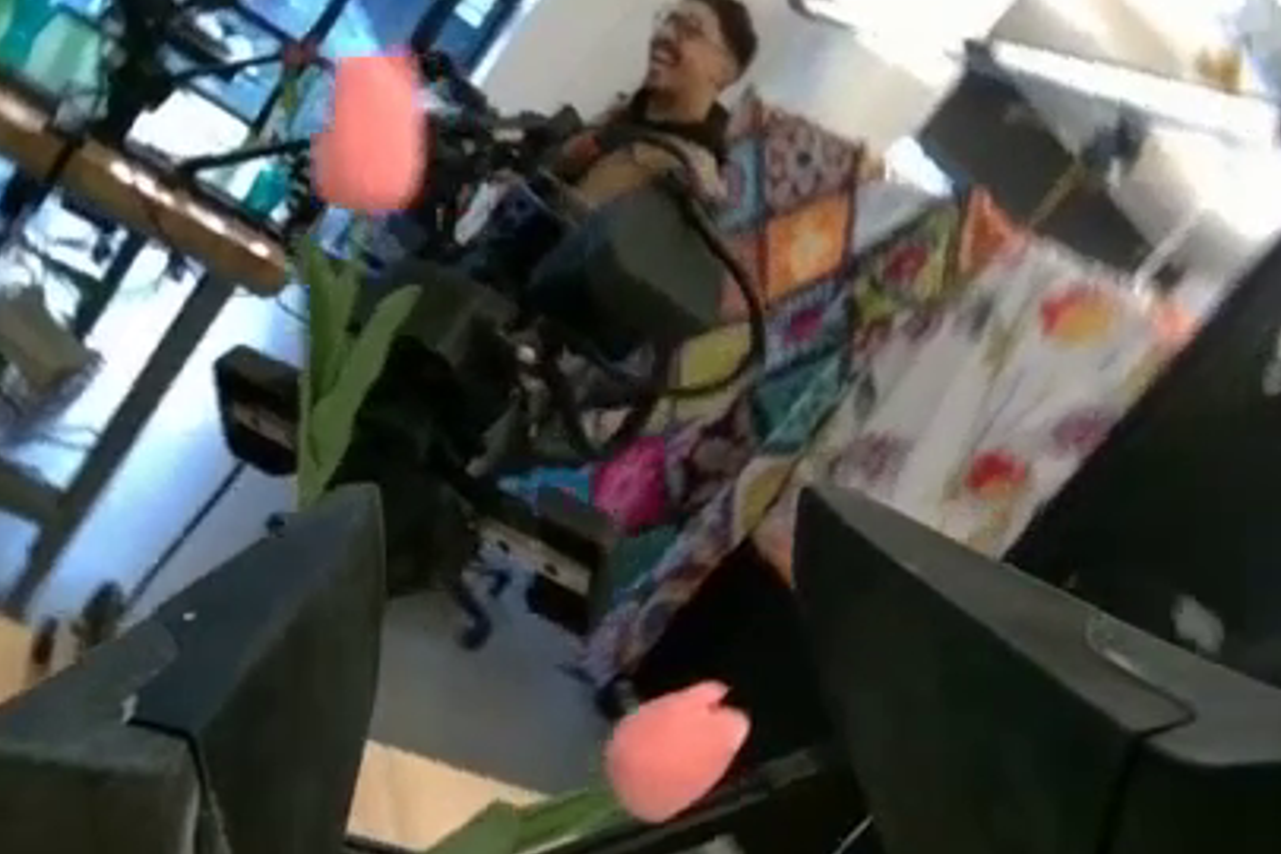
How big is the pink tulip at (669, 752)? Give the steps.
Physical span: about 4.6 cm
Edges: (615, 790), (732, 709)
Span in pixels = sqrt((732 - 615)^2 + (790 - 709)^2) = 142 px
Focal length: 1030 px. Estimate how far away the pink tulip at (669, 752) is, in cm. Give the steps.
Distance from the camera = focal length * physical span / span in pixels = 1030 * 4.6 / 142 = 33.4 cm
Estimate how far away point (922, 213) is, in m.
2.792
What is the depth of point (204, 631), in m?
0.072
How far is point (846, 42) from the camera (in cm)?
473.9
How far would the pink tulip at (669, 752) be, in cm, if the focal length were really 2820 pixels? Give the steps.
Distance from the camera = focal length * physical span / span in pixels = 2820 * 4.6 / 142 = 91.4 cm
